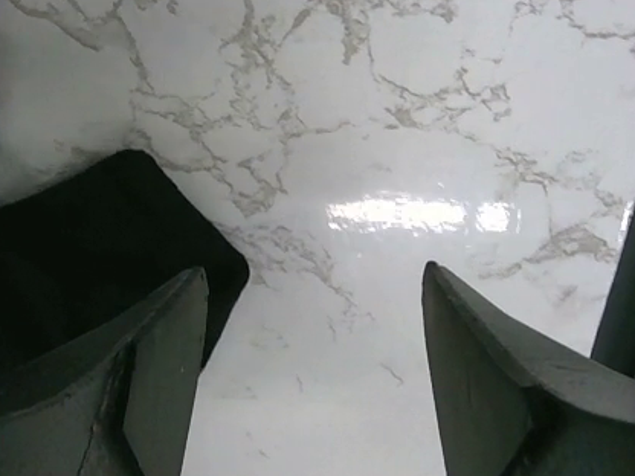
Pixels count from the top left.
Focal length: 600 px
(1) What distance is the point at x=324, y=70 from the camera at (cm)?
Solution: 18.7 cm
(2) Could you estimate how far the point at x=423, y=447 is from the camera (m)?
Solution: 0.250 m
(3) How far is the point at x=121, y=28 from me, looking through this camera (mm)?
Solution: 176 mm
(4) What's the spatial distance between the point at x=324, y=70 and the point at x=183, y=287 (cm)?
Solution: 9.3 cm
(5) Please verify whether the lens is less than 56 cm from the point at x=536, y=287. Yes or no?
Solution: Yes
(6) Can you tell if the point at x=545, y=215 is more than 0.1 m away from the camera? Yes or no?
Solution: Yes
